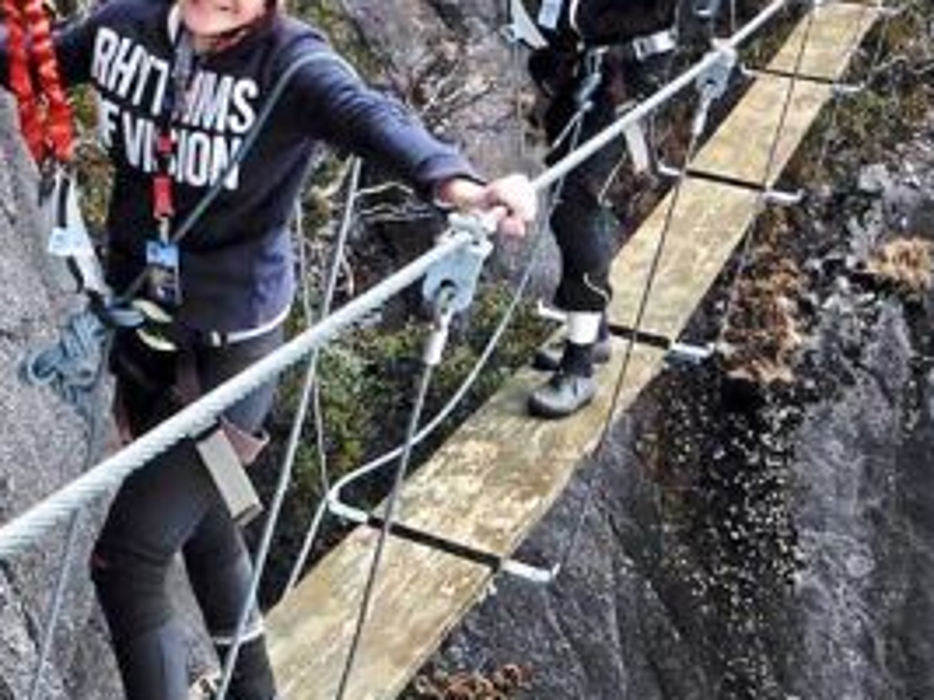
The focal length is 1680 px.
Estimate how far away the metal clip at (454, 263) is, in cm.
278.1
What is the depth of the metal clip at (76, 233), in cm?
278.1
